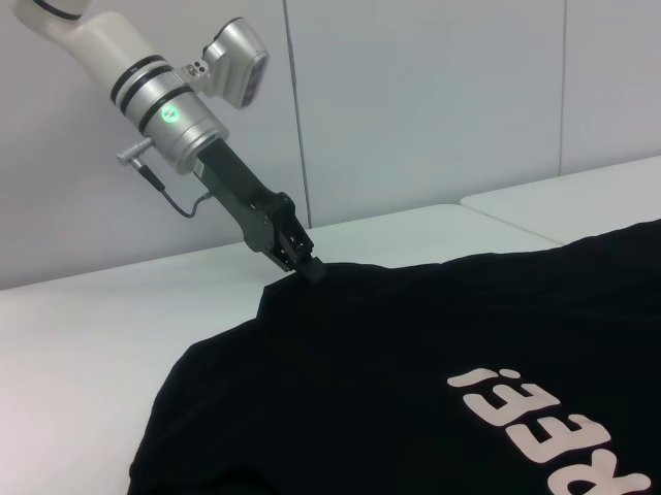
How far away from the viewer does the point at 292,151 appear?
30.46 inches

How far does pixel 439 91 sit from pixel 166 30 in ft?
1.137

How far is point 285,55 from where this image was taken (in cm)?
73.4

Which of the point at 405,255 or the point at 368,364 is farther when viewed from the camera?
the point at 405,255

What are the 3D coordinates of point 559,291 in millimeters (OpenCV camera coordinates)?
(190, 36, 539)

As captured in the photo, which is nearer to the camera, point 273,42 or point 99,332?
point 99,332

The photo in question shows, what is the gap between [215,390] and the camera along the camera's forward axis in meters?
0.429

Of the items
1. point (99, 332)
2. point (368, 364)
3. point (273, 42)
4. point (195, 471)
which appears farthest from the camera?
point (273, 42)

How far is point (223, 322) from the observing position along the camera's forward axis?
553mm

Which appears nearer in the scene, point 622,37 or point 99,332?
point 99,332

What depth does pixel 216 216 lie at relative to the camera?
0.765 meters

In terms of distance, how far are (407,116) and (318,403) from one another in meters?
0.502

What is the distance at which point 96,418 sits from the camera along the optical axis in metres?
0.425

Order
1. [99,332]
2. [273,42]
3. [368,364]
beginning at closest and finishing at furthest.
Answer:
[368,364], [99,332], [273,42]

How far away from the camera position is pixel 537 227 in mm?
713

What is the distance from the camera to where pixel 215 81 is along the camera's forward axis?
0.589 m

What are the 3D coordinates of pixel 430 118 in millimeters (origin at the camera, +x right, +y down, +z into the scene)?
(122, -173, 826)

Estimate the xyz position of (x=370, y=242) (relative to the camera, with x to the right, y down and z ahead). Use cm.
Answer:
(3.8, -0.7, 72.4)

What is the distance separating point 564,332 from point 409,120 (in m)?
0.422

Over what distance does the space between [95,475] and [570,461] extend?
267mm

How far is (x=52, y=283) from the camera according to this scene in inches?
27.39

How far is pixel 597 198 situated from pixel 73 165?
0.626m

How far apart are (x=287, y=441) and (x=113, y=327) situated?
0.263m
